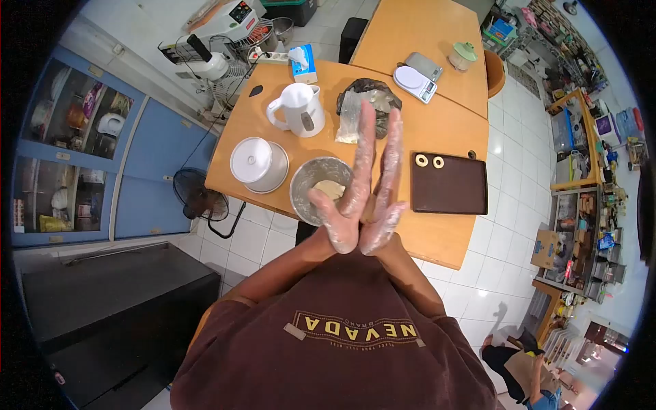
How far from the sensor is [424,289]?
0.350 m

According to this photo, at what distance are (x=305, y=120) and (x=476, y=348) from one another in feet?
7.821

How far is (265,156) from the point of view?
0.671m

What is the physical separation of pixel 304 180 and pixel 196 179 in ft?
3.053

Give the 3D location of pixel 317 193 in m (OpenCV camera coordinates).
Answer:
(-0.013, -0.017, 0.184)

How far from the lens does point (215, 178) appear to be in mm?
817

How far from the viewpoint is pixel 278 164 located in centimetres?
73.0

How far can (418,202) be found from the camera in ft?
2.489

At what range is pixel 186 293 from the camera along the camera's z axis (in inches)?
65.78

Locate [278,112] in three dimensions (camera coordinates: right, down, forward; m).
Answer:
(-0.222, -0.412, 0.776)

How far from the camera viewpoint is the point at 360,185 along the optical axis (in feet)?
0.724

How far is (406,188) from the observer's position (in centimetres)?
77.3

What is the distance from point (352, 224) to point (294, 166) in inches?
24.74

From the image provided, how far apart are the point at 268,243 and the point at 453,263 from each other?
48.22 inches

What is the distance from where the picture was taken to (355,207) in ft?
0.757

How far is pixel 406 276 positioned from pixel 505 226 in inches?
70.78

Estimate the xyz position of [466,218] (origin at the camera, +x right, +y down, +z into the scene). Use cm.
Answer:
(54.7, 2.4, 73.5)

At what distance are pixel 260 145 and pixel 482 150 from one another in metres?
0.939
